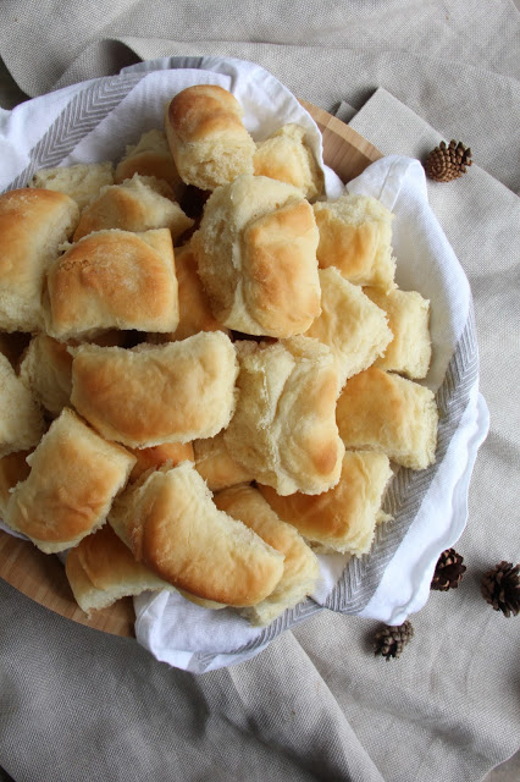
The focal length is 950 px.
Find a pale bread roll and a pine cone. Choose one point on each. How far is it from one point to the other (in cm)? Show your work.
Pale bread roll: at (194, 539), depth ≈ 42.5 cm
Pine cone: at (447, 161), depth ≈ 56.8 cm
Offset across the image ≈ 24.7 cm
Depth offset = 56.8 - 42.5 = 14.3 cm
Straight-line distance = √(offset across the image² + depth offset²) = √(24.7² + 14.3²) = 28.5 cm
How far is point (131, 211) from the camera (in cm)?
44.7
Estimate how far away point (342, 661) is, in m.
0.570
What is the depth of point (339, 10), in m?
0.587
